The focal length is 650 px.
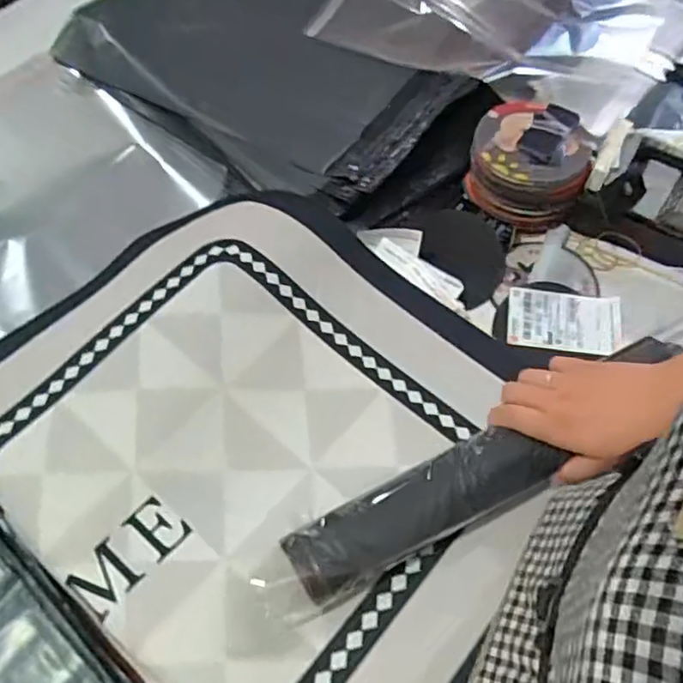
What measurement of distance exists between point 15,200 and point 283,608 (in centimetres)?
66.5

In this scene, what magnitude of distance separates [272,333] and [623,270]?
467mm

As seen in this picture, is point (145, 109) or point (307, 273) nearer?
point (307, 273)

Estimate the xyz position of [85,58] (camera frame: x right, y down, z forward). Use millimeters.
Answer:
(-400, -441, 1008)

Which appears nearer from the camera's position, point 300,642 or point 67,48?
point 300,642

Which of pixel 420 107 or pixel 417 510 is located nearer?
pixel 417 510

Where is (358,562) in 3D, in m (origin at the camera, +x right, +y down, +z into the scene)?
(0.013, 0.174, 0.508)

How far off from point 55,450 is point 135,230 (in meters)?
0.34

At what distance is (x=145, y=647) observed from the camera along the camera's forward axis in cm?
50.8

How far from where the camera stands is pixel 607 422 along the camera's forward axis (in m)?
0.52

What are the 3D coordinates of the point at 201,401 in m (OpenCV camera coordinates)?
(-0.135, 0.057, 0.622)

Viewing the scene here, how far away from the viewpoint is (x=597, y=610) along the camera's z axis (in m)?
0.23

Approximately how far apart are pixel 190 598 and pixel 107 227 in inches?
19.72

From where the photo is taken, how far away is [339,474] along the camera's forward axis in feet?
1.95

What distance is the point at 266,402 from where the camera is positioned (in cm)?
63.0

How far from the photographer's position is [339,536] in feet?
1.73

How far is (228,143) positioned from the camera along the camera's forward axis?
35.40 inches

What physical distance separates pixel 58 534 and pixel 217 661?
17.6 cm

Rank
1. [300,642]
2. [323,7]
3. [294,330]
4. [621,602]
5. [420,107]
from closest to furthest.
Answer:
[621,602]
[300,642]
[294,330]
[420,107]
[323,7]

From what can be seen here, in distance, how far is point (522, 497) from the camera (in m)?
0.56

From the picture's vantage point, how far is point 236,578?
1.800 ft

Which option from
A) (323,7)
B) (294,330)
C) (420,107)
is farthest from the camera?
(323,7)

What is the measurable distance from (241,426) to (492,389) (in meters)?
0.25
